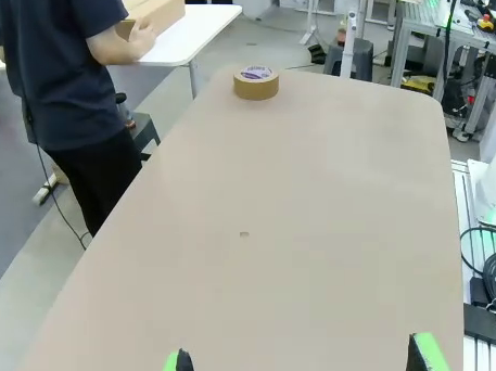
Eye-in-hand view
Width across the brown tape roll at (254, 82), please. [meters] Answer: 0.105 m
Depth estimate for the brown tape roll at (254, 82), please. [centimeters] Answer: 85.5 cm
